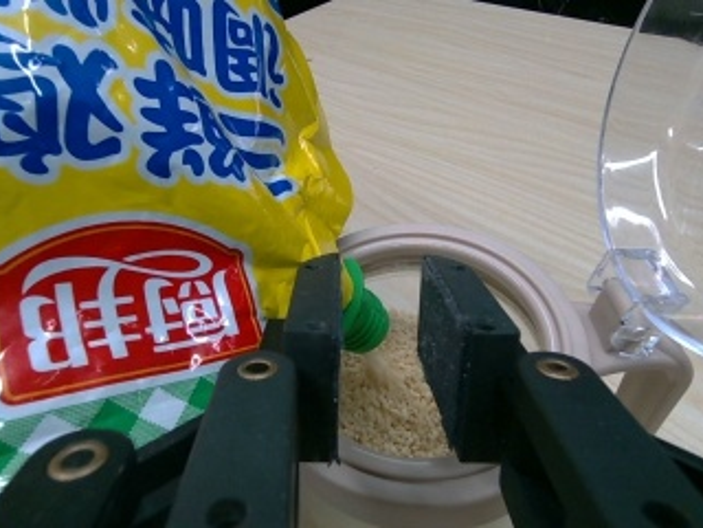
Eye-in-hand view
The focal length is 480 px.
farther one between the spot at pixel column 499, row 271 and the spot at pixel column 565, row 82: the spot at pixel column 565, row 82
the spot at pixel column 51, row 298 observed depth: 8.5 centimeters
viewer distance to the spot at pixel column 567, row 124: 34.7 centimeters
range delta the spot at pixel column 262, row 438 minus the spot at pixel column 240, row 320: -2.8 centimeters
